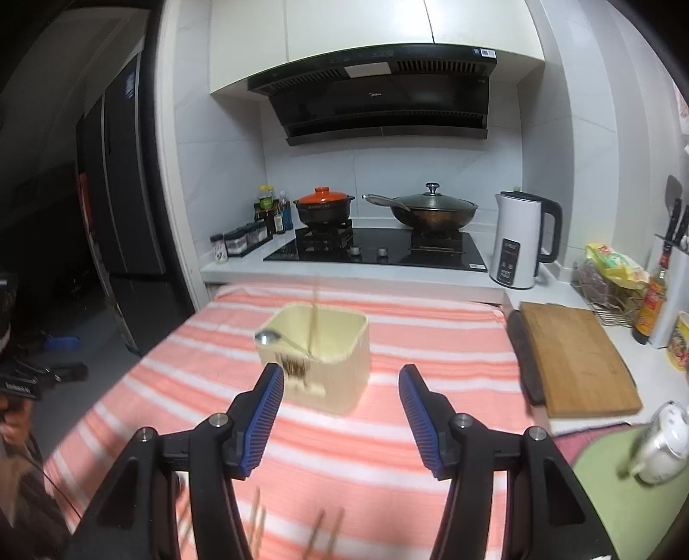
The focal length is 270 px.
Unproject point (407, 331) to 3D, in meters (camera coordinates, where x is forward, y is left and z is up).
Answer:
(0.581, -0.152, -0.075)

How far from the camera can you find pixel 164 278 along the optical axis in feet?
3.09

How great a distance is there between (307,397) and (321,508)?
0.599 ft

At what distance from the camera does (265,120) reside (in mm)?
1123

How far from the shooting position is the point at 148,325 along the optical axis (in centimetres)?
122.0

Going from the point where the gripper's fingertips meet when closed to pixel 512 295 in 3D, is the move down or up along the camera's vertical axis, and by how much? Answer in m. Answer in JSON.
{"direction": "up", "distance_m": 0.042}

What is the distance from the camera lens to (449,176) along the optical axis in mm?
1013

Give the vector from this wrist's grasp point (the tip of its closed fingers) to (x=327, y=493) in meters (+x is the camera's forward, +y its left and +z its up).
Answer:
(0.152, 0.017, -0.222)

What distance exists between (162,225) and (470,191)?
1275 mm

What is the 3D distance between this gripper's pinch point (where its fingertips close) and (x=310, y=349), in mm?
385

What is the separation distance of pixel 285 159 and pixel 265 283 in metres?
0.76

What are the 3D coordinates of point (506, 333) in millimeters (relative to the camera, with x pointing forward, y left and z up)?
(515, -379, -80)

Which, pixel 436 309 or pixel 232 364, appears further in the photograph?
pixel 436 309

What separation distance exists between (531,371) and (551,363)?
1.57 inches

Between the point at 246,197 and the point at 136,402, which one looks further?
the point at 246,197

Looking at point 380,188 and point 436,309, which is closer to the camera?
point 436,309

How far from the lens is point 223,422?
0.07 metres

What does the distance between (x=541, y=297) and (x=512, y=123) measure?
0.83m

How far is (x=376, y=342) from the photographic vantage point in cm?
55.5

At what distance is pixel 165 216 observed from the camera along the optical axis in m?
0.77

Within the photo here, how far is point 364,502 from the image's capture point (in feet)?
0.86

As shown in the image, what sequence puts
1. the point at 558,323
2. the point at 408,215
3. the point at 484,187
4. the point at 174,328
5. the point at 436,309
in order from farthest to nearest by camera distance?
the point at 174,328 → the point at 484,187 → the point at 408,215 → the point at 436,309 → the point at 558,323

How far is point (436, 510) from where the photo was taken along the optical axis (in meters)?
0.24

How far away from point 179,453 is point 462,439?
0.09 metres

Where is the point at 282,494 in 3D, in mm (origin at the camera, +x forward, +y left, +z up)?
(279, 78, -265)

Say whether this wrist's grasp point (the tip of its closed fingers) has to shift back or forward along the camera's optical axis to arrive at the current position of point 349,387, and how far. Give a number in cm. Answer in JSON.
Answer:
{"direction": "forward", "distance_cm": 25.2}

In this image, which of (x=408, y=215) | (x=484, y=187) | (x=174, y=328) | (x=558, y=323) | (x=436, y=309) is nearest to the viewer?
(x=558, y=323)
